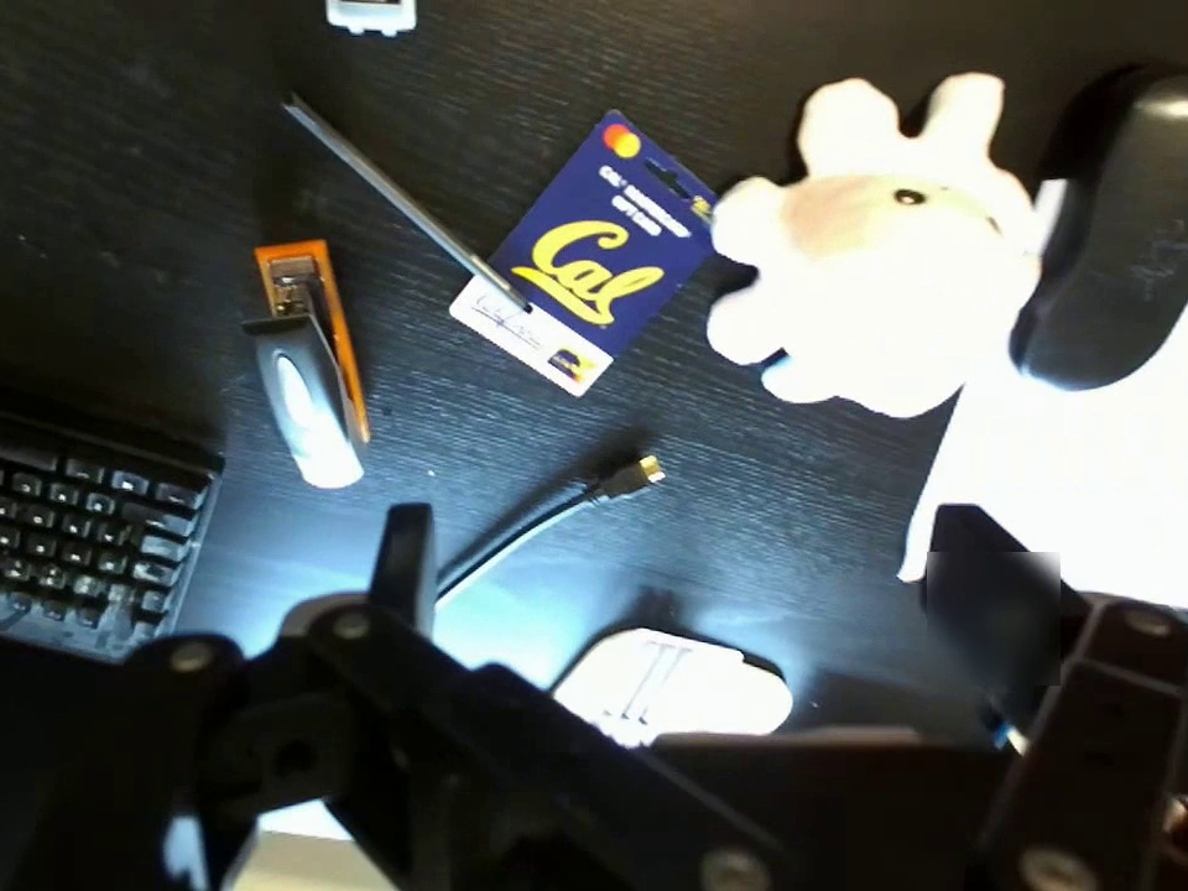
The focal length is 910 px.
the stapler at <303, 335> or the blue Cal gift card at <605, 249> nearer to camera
stapler
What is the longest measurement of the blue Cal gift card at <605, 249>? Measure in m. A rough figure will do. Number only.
0.13
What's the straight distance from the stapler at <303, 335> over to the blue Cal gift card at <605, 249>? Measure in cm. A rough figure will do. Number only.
17
